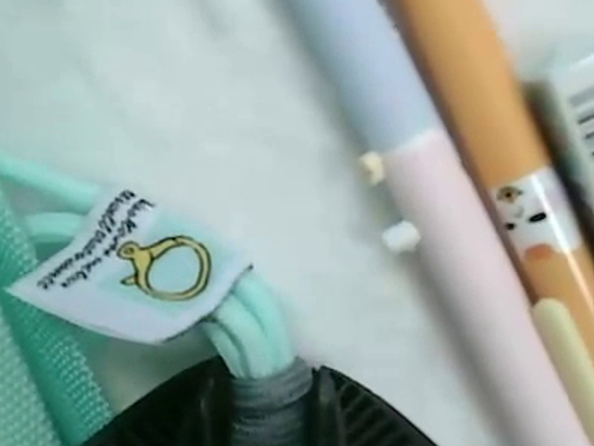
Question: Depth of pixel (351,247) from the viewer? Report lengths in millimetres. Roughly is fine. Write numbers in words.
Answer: one hundred twenty-six millimetres

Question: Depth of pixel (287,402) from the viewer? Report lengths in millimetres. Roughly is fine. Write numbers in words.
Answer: one hundred nineteen millimetres

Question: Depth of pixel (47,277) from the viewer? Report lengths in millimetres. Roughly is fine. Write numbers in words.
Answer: one hundred fifteen millimetres

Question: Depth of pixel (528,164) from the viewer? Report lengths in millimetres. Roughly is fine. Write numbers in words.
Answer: one hundred ten millimetres

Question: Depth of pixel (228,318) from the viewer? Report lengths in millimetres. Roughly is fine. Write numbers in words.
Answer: one hundred nineteen millimetres

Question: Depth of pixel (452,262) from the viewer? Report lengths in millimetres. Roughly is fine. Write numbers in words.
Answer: one hundred fifteen millimetres

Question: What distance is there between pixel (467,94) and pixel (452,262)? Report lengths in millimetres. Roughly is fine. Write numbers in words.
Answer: twenty-seven millimetres

